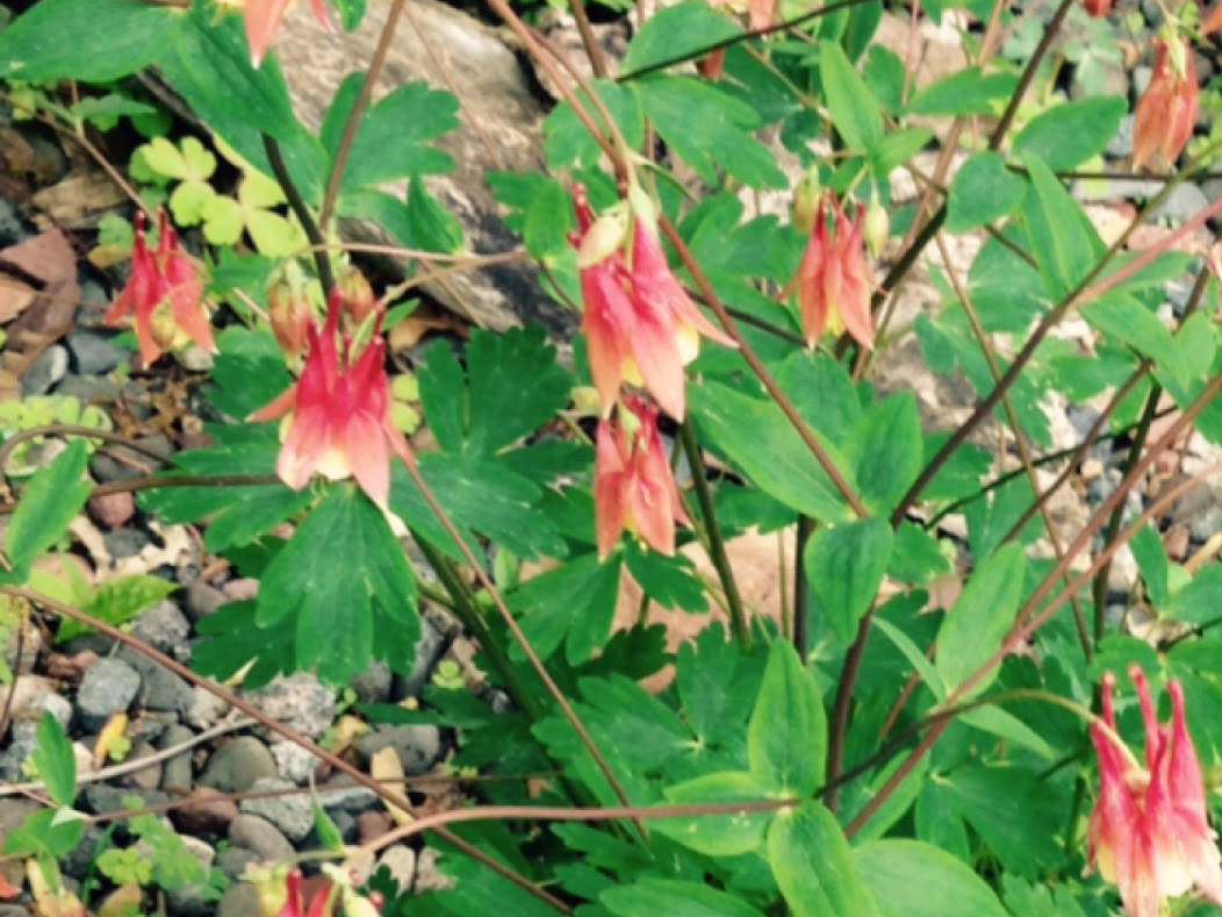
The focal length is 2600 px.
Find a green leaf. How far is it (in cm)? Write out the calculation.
Pixel: (343, 588)
Edges: (332, 487), (351, 676)
Size in pixels = √((351 - 332)² + (676 - 487)²) = 190 px
Physical size ≈ 3.4 cm
Distance = focal length · physical size / size in pixels = 2600 · 3.4 / 190 = 46.5 cm
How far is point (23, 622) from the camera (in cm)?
59.9
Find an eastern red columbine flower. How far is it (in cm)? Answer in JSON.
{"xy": [1152, 812], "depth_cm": 40.3}
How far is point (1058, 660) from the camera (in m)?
0.510
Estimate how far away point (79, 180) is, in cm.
69.7
